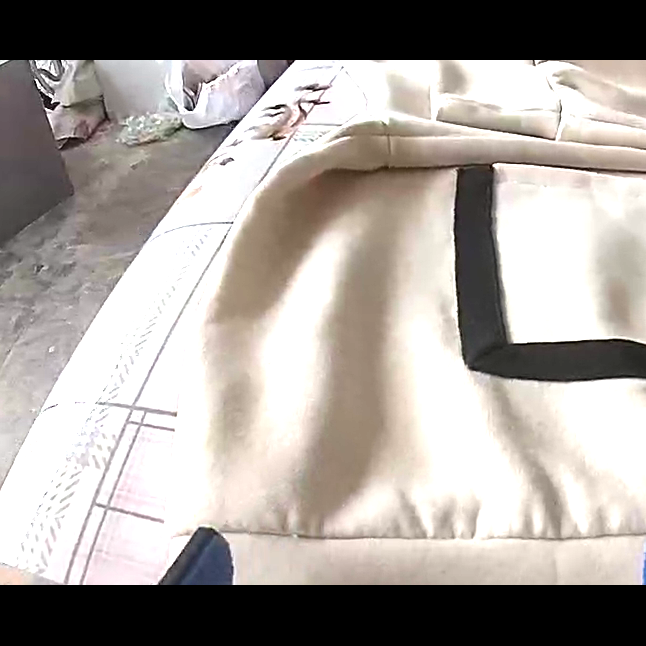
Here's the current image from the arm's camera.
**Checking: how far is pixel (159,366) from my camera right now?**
Around 20cm.

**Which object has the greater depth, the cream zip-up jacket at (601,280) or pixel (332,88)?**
I'd go with pixel (332,88).

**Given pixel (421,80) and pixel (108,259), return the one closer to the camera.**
Looks like pixel (421,80).

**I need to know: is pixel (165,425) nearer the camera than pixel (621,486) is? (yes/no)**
no

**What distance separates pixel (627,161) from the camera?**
That's 24cm.

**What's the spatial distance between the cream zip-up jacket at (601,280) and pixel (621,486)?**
They're about 9cm apart.

